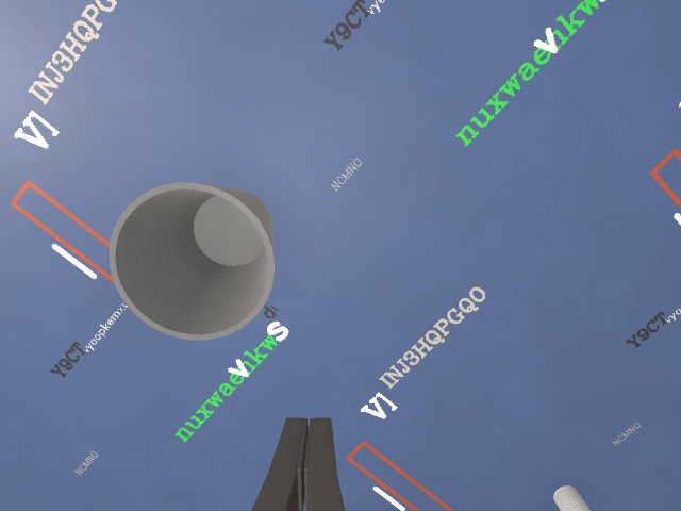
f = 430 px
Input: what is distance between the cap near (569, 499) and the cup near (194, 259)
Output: 13.3 inches
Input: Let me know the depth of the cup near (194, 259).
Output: 10.9 inches
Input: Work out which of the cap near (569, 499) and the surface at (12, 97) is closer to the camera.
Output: the surface at (12, 97)
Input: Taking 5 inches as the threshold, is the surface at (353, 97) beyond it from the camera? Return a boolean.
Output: true
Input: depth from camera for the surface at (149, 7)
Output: 10.1 inches
